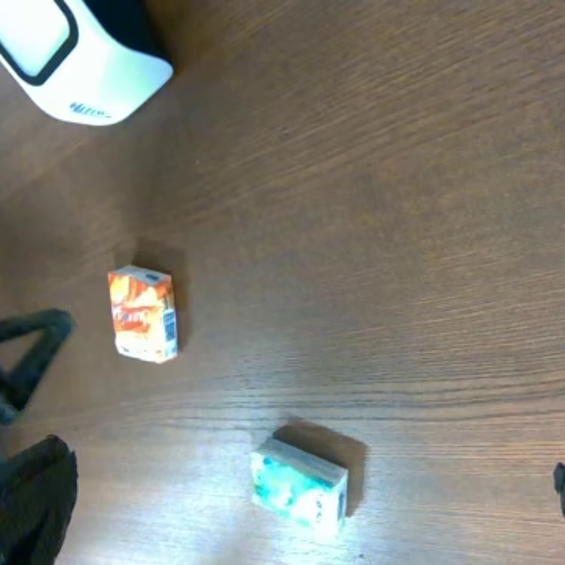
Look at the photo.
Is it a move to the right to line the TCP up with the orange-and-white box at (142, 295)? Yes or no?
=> no
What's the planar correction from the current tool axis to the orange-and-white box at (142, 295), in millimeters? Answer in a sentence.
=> The alignment correction needed for the orange-and-white box at (142, 295) in the gripper's frame is 143 millimetres left and 109 millimetres down.
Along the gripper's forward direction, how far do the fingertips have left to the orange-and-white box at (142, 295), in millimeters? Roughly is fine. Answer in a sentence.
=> The fingertips would come level with the orange-and-white box at (142, 295) after a forward move of 295 millimetres.
